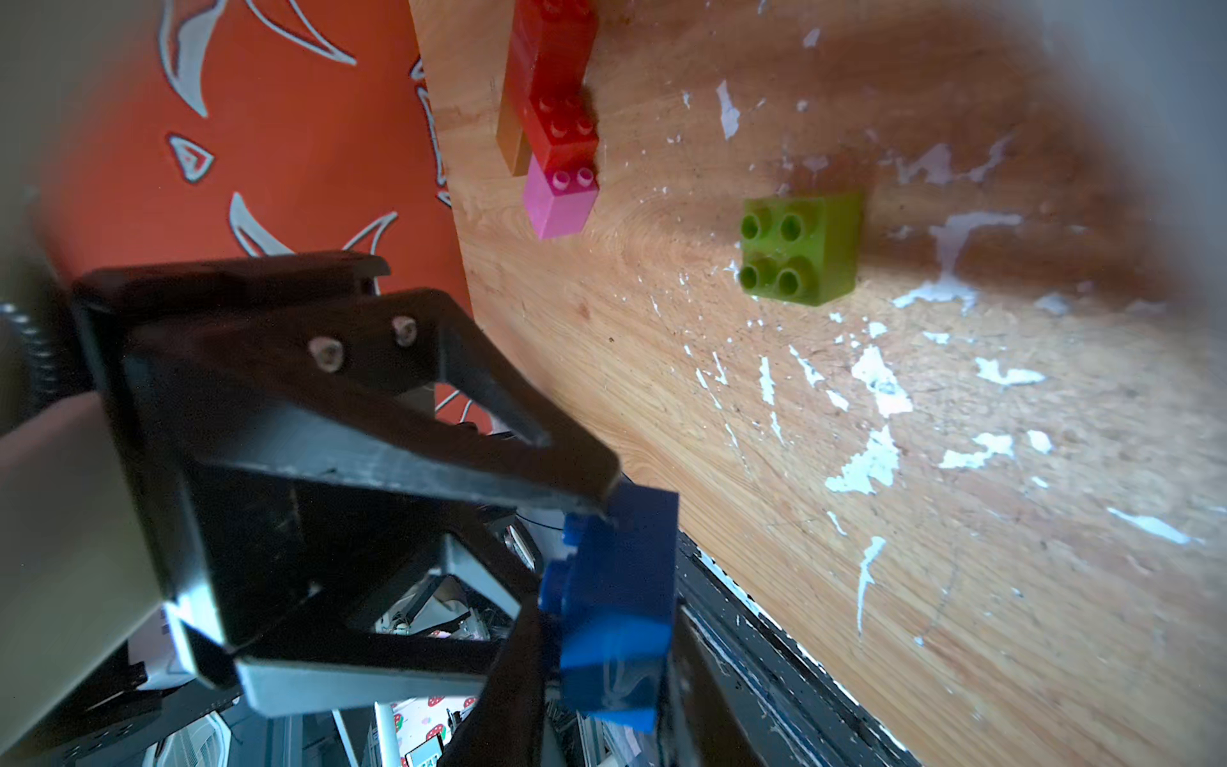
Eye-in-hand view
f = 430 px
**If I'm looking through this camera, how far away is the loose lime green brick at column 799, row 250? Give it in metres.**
0.138

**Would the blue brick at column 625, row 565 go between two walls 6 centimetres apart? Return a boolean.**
true

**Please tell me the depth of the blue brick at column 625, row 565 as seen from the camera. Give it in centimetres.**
8.6

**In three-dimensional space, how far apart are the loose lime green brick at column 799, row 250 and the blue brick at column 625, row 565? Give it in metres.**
0.107

